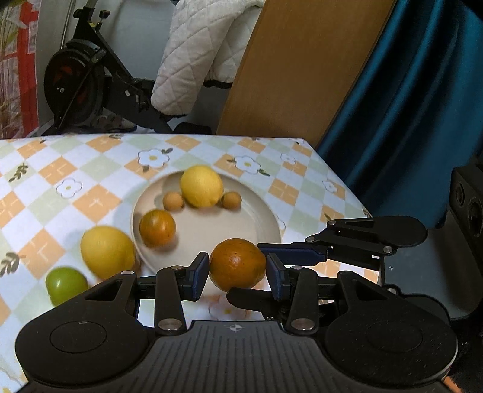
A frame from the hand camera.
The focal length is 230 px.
Drag the green apple horizontally toward the nearest side edge of the frame. Which of its sides is at the front, left or right?
left
Raising the minimum range of a depth filter until one of the green apple or the lemon is dropped, which goes first?
the green apple
To group a napkin with the green apple, which side of the photo, right or left, should it be placed on?
left
With focus locked on the green apple, does the lemon sit in front of the focus or behind the focus?
behind the focus
